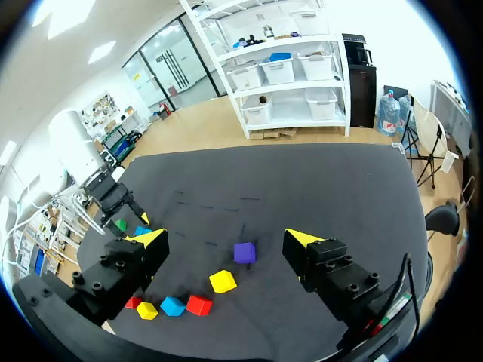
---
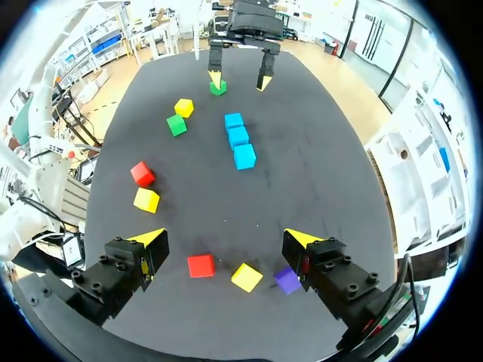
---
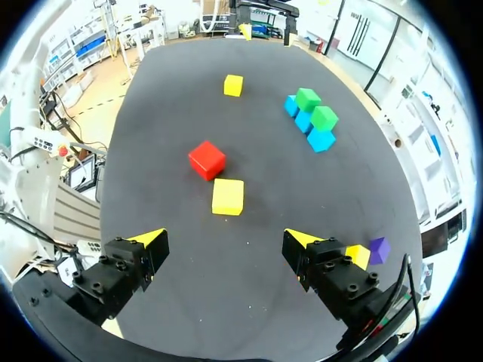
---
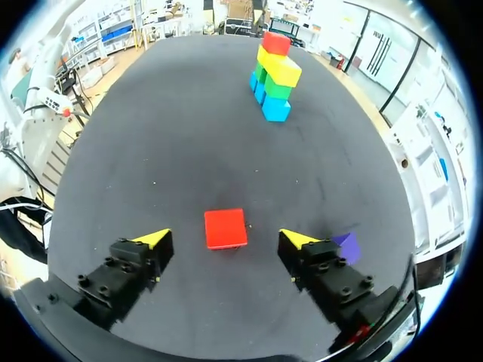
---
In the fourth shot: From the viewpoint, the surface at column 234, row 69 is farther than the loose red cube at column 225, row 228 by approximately 18.6 cm.
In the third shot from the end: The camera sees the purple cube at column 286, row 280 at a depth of 17.1 cm.
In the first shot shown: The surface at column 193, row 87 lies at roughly 334.4 cm from the camera.
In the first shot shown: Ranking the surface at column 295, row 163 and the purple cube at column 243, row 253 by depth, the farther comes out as the surface at column 295, row 163.
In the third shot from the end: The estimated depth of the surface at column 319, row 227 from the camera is 22.9 cm.
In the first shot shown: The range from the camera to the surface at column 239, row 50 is 107.0 cm.
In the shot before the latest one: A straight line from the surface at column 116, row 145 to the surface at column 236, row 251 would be 23.9 cm long.
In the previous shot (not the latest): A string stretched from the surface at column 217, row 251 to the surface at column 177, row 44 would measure 66.6 cm.
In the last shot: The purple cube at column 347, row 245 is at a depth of 11.3 cm.
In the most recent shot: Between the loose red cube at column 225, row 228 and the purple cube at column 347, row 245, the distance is 11.9 cm.
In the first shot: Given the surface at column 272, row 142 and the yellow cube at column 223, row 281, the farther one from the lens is the surface at column 272, row 142.
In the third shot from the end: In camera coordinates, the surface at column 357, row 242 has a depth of 21.0 cm.
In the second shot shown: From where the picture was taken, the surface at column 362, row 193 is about 25.1 cm away.
